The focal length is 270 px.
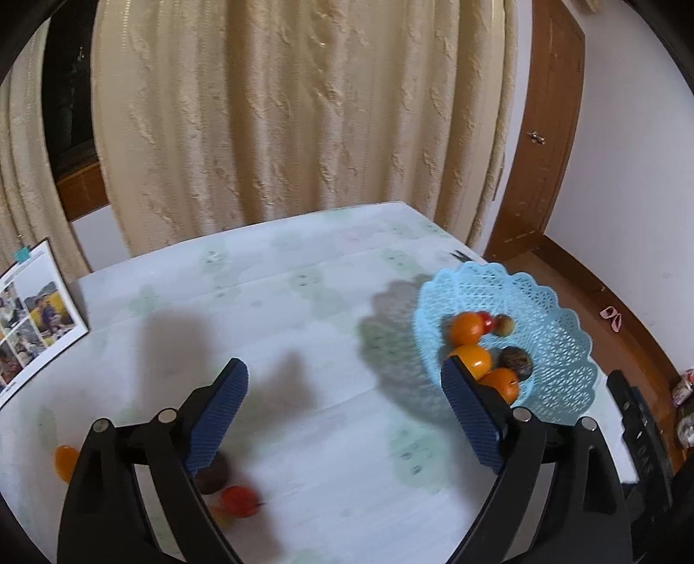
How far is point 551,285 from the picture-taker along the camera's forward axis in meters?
1.632

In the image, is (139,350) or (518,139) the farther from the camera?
(518,139)

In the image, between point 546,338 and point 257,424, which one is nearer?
point 257,424

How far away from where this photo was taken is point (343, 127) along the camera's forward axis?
61.8 cm

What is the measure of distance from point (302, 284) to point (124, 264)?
285 mm

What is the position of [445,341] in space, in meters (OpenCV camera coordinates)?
(0.104, 0.057, 0.256)

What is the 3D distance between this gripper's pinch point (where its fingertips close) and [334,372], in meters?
0.117

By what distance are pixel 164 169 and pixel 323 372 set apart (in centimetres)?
52.9

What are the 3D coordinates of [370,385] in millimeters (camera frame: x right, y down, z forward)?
(24, 90, 230)

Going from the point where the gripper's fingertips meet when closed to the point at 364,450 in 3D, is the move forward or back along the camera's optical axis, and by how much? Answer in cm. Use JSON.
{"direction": "forward", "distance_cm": 5.3}

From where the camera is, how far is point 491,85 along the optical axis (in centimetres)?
56.7

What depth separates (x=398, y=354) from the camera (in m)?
0.257

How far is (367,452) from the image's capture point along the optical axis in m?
0.181

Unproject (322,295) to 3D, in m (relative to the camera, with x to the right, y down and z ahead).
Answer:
(-0.025, 0.011, 0.314)

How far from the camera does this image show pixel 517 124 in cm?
93.5

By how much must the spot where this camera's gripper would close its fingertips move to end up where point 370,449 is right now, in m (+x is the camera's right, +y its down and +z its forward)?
(0.021, 0.095, 0.053)

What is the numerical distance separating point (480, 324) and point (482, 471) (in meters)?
0.142

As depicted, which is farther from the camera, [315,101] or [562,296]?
[562,296]

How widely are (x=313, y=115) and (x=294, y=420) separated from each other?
580 mm

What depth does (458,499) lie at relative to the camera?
146 millimetres

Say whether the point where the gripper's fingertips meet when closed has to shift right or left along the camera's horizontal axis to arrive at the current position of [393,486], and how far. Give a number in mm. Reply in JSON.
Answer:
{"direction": "right", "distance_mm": 38}

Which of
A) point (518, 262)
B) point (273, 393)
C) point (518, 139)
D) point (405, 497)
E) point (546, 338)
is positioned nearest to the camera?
point (405, 497)

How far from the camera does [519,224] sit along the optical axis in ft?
5.035

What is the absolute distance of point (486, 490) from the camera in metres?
0.147

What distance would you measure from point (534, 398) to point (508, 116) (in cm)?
90.0

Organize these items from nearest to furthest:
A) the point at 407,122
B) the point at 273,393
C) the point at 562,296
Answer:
the point at 273,393
the point at 407,122
the point at 562,296

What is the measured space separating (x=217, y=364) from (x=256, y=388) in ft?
0.163
